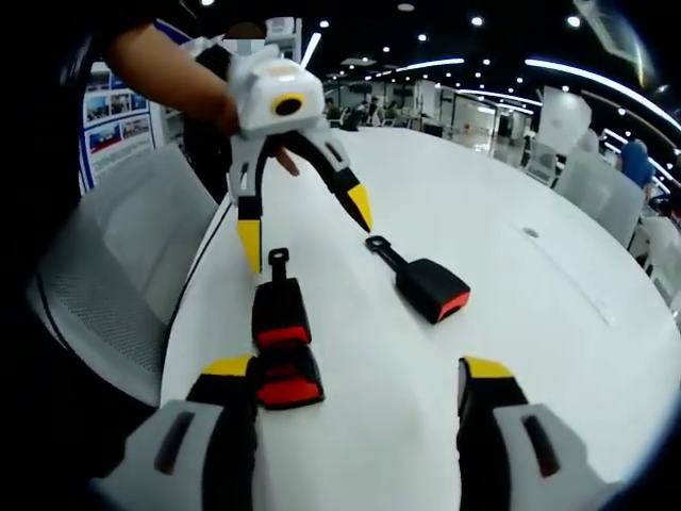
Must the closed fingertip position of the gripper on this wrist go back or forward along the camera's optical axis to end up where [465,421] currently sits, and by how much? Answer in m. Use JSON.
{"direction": "back", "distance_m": 0.067}

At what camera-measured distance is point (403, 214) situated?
38.3 cm

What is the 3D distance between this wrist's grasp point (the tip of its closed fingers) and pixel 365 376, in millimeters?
57

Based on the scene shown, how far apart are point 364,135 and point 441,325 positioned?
4.104 ft

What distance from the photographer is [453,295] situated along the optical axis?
7.69 inches

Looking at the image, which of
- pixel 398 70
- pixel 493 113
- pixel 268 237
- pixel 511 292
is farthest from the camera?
pixel 398 70

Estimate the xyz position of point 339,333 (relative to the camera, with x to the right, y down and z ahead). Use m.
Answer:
(-0.008, 0.069, 0.203)

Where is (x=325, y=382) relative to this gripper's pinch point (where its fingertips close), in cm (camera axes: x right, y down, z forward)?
(-2.3, 3.9, 4.0)

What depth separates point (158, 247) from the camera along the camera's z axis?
283 mm

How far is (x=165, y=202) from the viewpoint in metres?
0.314

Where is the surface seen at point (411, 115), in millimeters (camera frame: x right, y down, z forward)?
(1626, -3774, 4794)

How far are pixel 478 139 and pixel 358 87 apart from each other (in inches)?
140.78

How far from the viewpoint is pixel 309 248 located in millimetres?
306

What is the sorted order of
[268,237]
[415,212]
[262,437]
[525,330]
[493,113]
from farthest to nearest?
[493,113] > [415,212] > [268,237] > [525,330] > [262,437]

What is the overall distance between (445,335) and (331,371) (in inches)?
4.44

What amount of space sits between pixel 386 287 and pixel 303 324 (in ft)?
0.355

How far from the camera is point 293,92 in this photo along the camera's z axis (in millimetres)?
133

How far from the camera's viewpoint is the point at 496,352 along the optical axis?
17.3cm

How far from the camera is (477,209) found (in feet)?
1.352

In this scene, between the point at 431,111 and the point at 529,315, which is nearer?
the point at 529,315

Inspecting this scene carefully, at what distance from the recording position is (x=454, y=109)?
179.74 inches

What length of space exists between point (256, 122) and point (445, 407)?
28.0cm

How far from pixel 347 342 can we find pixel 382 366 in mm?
40

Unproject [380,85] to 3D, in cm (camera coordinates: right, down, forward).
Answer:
(91.2, -503.6, 497.4)

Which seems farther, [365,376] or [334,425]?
[365,376]

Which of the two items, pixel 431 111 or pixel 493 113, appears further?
pixel 431 111

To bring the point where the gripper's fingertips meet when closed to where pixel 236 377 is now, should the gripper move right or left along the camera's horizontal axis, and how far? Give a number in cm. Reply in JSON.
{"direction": "left", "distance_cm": 4.6}
